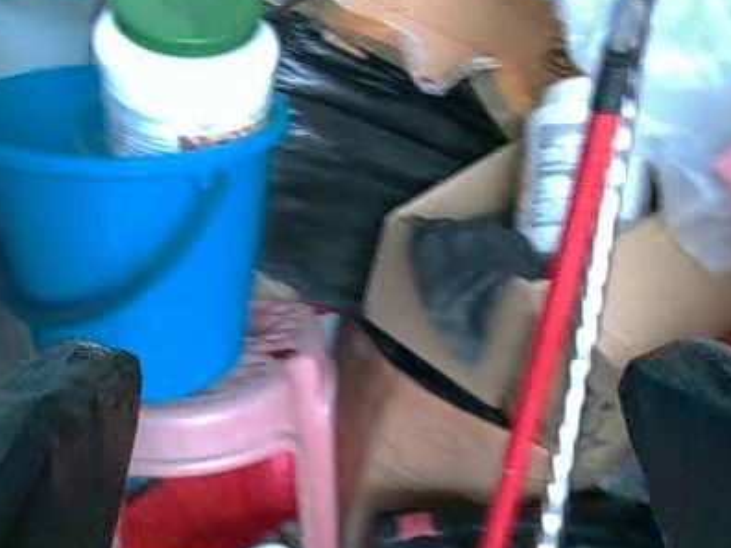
Operator: Could you check which is nearer to the camera, the surface at (x=704, y=165) or the surface at (x=237, y=366)?
Robot: The surface at (x=704, y=165).
Operator: the depth at the surface at (x=179, y=4) (centimetres)?
Robot: 55.2 cm.
Operator: Depth estimate for the surface at (x=307, y=489), please. Give it in centimetres.
Robot: 79.0 cm.
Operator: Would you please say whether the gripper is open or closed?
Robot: The gripper is open.
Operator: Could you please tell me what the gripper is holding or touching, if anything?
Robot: The gripper does not appear to be holding anything.
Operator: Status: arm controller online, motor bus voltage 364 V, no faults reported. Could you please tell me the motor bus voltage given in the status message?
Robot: 364 V
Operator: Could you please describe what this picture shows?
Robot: A slightly blurry view of a cluttered area shows a blue bucket with a green-lidded white container in it on a pink stool, beside cardboard, black plastic, a white bottle and a long red pole next to a twisted white strand, with dark gripper fingers at the left and right edges.
Operator: is the pink stool at (x=312, y=493) further away than 200 cm from cam
True or false?
Robot: False.
